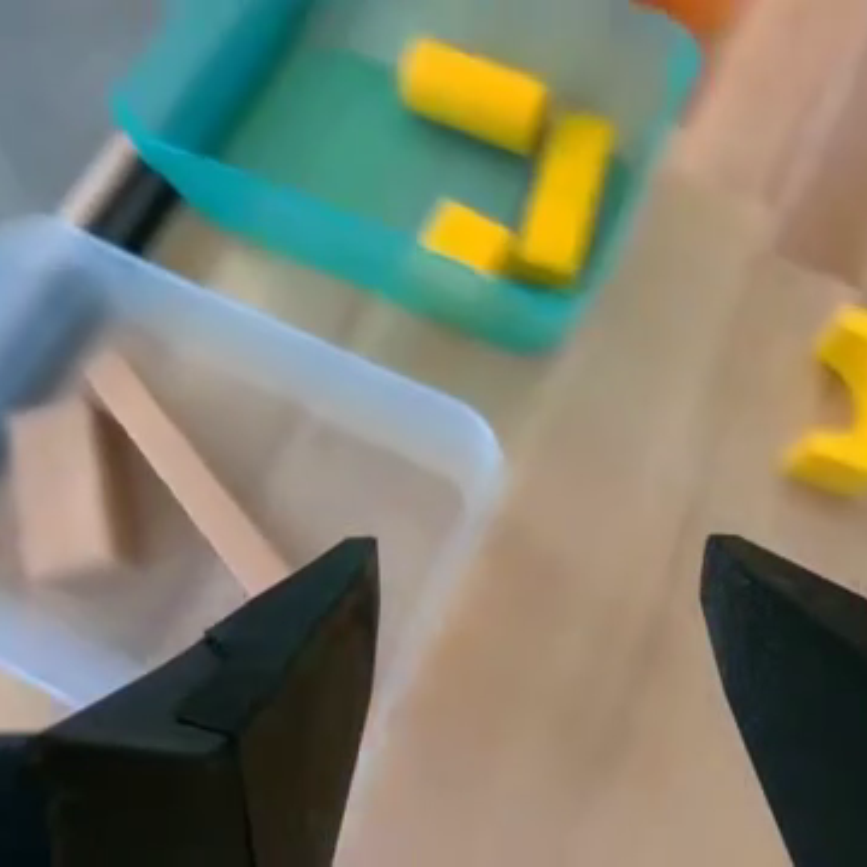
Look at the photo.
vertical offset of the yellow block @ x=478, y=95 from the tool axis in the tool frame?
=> 3.1 in up
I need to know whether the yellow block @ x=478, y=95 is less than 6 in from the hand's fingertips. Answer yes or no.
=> no
